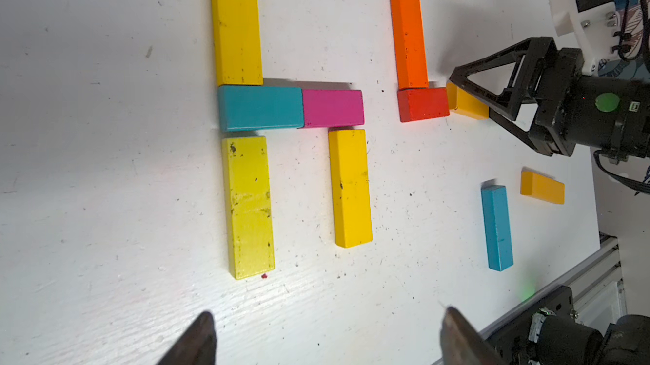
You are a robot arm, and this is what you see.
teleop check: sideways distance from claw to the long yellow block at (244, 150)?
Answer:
0.05m left
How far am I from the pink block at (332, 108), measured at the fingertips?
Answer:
0.18m
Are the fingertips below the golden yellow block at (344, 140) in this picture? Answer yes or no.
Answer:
Yes
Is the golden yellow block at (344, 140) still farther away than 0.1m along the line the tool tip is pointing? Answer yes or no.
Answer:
Yes
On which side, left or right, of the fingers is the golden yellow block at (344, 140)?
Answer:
Right
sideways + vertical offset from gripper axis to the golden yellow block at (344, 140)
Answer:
0.02m right, 0.03m down
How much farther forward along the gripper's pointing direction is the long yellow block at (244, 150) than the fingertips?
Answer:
0.13m
